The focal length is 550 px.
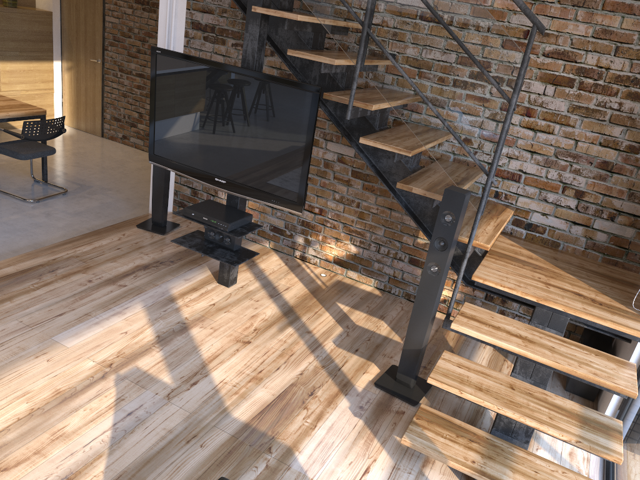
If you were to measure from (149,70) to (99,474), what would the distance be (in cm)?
572

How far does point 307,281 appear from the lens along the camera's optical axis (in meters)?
4.23

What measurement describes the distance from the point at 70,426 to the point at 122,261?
5.57 feet

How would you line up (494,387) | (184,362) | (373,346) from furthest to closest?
1. (373,346)
2. (184,362)
3. (494,387)

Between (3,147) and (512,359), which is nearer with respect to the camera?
(512,359)

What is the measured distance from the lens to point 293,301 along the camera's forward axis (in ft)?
12.8

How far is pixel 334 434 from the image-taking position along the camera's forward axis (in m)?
2.75

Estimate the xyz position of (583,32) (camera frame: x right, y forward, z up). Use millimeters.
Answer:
(1525, 3209, 1249)

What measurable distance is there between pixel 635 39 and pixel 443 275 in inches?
68.8

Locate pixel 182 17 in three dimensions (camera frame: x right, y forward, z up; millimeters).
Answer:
(-1096, 4409, 1841)

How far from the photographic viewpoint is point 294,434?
270cm

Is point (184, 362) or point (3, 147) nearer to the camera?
point (184, 362)

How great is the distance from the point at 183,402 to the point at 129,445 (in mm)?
367

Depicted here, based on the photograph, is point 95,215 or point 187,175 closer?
point 187,175

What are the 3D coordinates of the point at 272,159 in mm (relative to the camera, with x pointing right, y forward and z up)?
(-280, 3290, 531)

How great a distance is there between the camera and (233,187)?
11.4 feet

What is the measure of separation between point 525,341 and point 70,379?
2298 millimetres

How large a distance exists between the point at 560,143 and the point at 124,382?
2.89 metres

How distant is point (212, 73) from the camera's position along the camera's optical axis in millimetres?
3298

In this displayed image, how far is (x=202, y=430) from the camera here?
2.62 meters

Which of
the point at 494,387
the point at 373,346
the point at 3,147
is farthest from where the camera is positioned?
the point at 3,147

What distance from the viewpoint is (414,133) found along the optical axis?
284 cm

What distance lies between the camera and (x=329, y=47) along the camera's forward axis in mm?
3924
